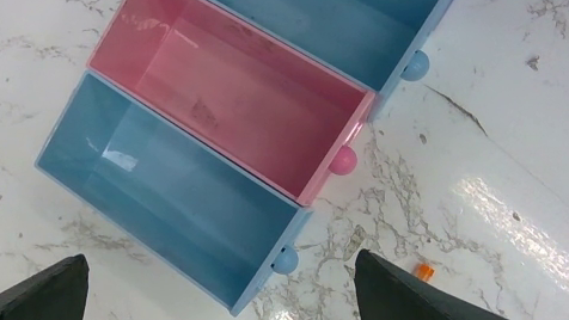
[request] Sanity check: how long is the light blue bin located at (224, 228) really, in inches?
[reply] 7.1
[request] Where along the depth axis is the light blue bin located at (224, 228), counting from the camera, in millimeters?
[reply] 350
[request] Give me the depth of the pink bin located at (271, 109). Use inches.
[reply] 13.5
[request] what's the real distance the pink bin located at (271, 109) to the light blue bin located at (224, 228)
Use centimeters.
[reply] 9.5
